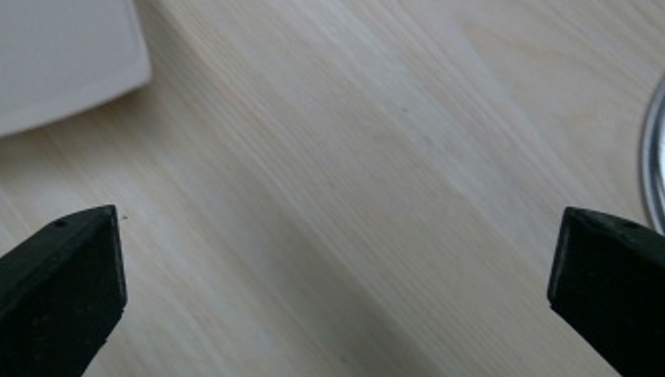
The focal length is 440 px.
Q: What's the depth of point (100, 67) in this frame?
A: 0.179 m
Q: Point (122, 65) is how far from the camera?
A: 0.179 m
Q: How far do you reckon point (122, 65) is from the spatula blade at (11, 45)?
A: 0.052 m
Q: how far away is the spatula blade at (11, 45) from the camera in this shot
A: 0.179 m
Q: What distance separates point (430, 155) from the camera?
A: 0.181 m
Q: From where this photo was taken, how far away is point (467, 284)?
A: 0.174 m
